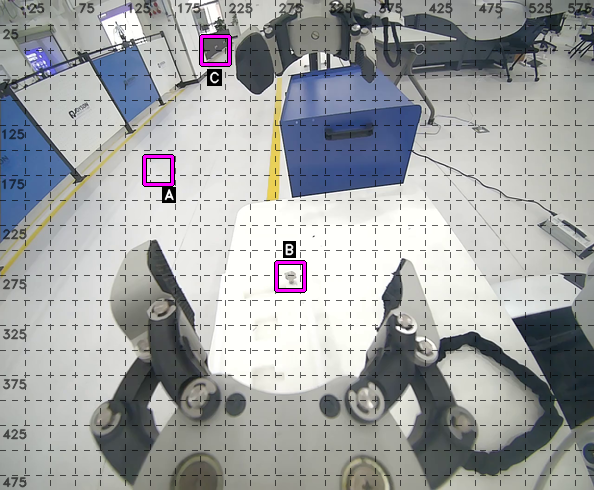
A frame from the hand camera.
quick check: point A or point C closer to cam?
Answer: point A
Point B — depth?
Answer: about 50.4 centimeters
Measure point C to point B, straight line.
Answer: about 765.8 centimeters
